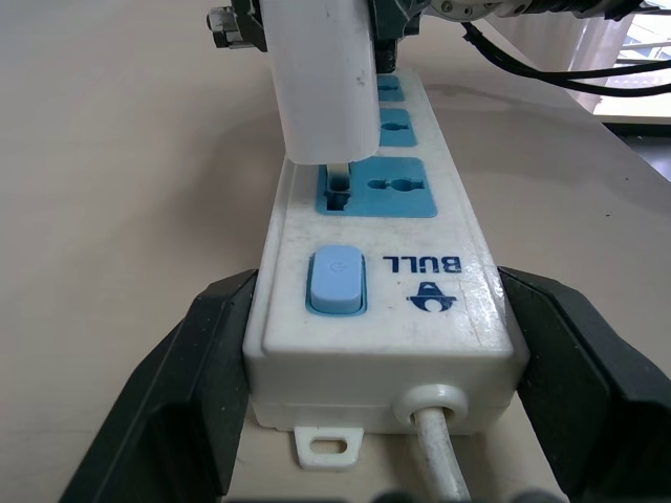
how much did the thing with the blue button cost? can't tell its price from the photo
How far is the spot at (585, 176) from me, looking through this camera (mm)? 200
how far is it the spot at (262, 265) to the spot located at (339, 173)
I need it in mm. 34
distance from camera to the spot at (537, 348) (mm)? 79
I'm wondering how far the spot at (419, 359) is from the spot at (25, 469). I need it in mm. 93
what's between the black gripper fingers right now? a white power strip
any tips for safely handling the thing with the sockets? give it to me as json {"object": "power strip", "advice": ["grip it by the sides of the plastic casing", "don't pull or lift it by the cord", "keep metal parts out of the socket holes", "keep it dry"]}
